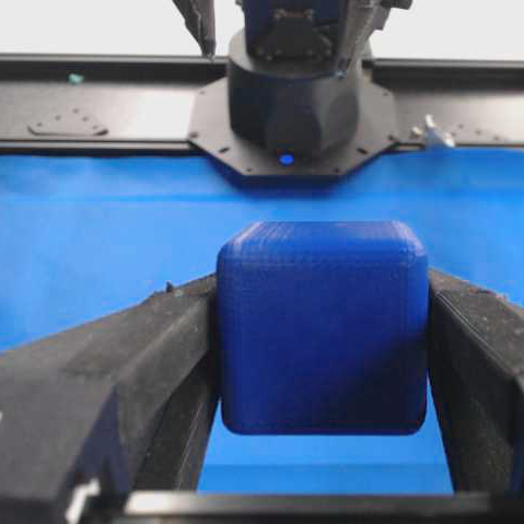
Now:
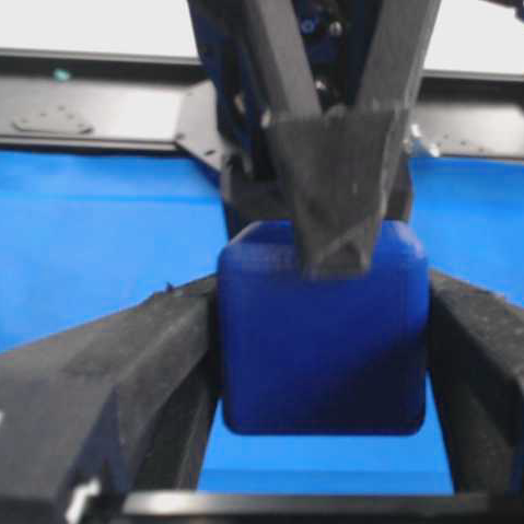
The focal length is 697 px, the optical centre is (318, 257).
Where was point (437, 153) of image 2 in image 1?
[451, 143]
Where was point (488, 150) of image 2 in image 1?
[504, 138]
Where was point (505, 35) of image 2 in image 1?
[519, 21]
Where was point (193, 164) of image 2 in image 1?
[208, 163]
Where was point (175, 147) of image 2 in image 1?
[190, 145]
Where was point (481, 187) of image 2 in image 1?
[498, 176]
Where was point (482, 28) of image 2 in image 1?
[496, 16]
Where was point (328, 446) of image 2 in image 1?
[348, 441]
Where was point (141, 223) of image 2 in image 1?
[158, 223]
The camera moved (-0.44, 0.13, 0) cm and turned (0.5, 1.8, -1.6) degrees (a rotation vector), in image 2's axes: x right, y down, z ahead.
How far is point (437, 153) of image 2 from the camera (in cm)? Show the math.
In image 1: (451, 143)
Lens distortion: small
Without the rotation = (451, 143) rotated by (-0.5, -1.8, 1.6) degrees = (431, 153)
Shift in x = 431 - 437 = -6 px, too small to triangulate
Depth ≈ 65.9 cm
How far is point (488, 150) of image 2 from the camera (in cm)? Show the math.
In image 1: (504, 138)
Lens distortion: small
Without the rotation = (504, 138) rotated by (-0.5, -1.8, 1.6) degrees = (484, 150)
Shift in x = 484 - 488 = -4 px, too small to triangulate
Depth ≈ 71.3 cm
